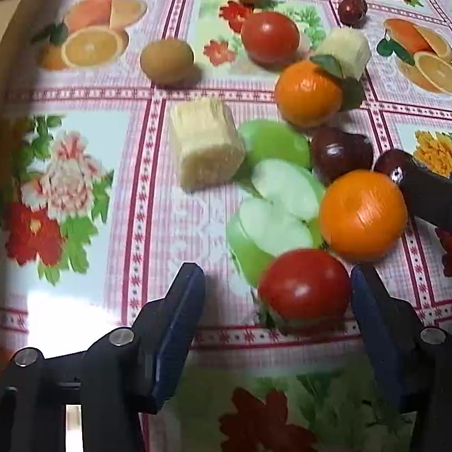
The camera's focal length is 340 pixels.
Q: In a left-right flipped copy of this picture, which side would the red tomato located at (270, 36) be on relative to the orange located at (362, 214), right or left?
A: right
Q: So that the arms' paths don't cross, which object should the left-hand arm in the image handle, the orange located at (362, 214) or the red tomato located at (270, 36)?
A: the red tomato
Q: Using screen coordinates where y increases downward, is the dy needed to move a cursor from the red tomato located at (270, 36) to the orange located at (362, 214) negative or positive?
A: positive
